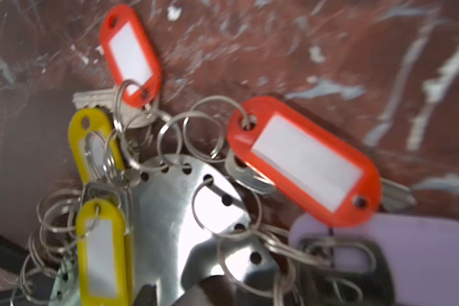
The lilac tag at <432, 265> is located 3 inches from the end effector's fingertips.
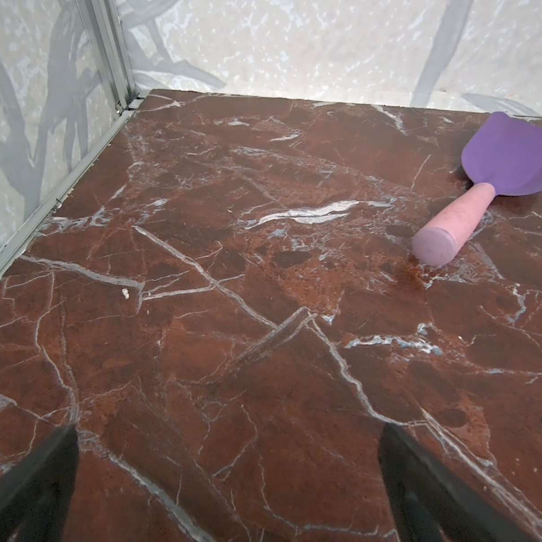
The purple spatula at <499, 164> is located 12 inches from the end effector's fingertips.
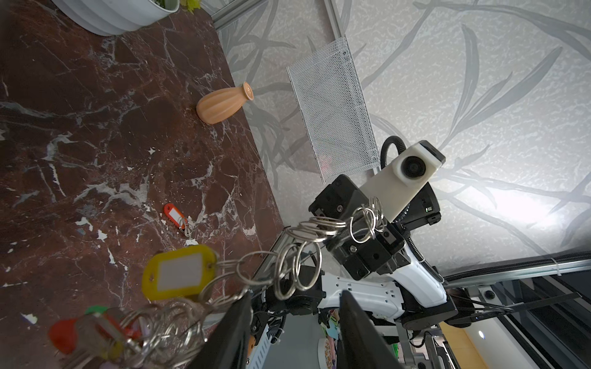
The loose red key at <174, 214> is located 13 inches from the end effector's fingertips.
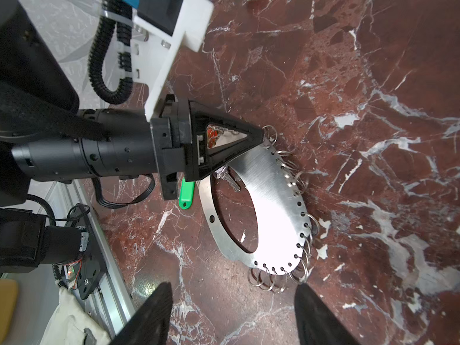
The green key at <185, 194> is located 8 inches from the end effector's fingertips.
